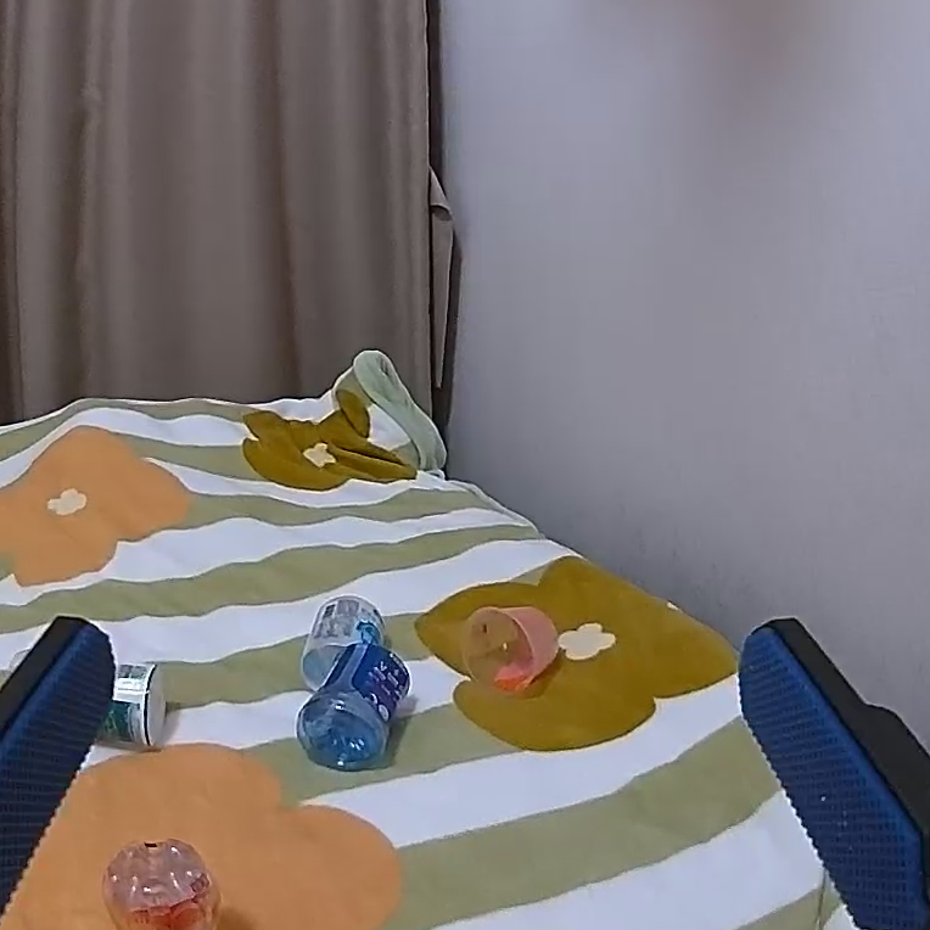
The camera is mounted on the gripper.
The small pink cup seen at (511, 646) has a width of 3.4 in.
